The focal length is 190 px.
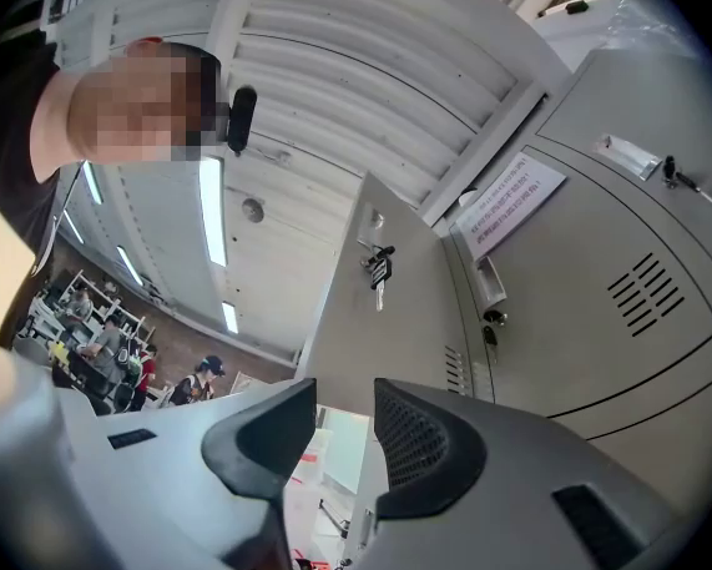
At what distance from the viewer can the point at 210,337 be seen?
3.692 m

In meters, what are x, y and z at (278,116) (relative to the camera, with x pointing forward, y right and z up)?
(1.019, -0.539, 1.208)

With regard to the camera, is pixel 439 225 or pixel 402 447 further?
pixel 439 225

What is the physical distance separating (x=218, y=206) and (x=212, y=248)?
57.3 centimetres

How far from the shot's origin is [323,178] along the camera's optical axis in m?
1.364

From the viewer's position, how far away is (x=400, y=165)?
1.220 metres

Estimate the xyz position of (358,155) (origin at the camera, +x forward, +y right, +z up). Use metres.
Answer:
(1.207, 0.025, 0.937)

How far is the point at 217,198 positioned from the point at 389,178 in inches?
53.09

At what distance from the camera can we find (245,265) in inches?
88.52

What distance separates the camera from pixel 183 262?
7.806ft

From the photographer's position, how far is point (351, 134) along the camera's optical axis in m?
1.103

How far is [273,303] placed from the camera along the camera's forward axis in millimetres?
2816

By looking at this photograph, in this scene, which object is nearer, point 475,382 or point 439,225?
point 475,382

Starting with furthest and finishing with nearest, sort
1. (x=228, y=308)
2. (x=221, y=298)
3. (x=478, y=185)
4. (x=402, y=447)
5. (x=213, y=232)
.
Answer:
(x=221, y=298) → (x=228, y=308) → (x=213, y=232) → (x=478, y=185) → (x=402, y=447)

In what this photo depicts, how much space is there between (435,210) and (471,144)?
0.522 m

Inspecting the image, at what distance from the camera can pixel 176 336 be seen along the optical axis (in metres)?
3.362

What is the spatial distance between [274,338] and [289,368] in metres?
0.828
